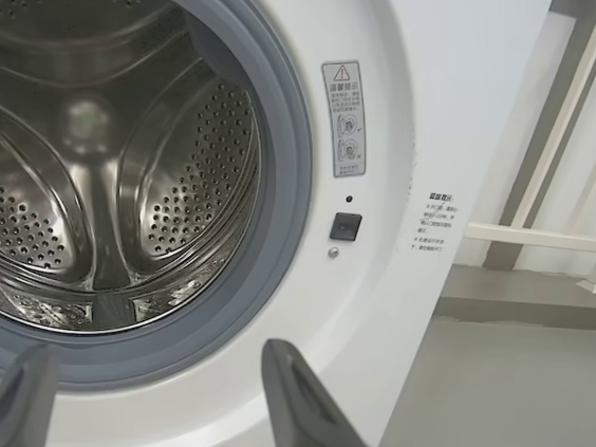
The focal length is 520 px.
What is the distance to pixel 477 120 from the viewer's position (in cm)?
43.6

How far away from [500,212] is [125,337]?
5.357 feet

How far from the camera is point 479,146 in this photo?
443 millimetres

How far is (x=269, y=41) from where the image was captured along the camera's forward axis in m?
0.374

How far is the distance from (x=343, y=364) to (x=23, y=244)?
512mm

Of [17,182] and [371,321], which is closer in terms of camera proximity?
[371,321]

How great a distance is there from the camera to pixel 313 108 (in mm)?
405

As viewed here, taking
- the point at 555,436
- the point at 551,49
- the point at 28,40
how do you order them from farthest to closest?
the point at 551,49 → the point at 555,436 → the point at 28,40

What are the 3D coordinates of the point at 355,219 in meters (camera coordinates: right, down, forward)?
(0.045, -0.002, 0.445)

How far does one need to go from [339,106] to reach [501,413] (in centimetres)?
99.4

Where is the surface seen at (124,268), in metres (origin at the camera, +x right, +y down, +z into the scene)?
(-0.266, 0.068, 0.770)

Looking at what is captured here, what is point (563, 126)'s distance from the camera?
172.3 centimetres

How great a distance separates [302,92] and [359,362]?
0.785ft

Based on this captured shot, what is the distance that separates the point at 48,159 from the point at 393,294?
0.502m

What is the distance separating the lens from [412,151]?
42.7 cm

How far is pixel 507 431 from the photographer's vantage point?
111.1cm

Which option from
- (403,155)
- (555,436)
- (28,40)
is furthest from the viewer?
(555,436)

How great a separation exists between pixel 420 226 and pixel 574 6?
1509 mm

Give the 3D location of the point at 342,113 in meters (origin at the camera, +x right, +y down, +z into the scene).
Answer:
(0.031, -0.079, 0.413)

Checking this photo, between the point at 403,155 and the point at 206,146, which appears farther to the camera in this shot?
the point at 206,146

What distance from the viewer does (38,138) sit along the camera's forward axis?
2.198 feet

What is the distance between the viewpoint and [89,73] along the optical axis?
2.129 feet

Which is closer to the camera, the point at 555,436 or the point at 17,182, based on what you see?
the point at 17,182
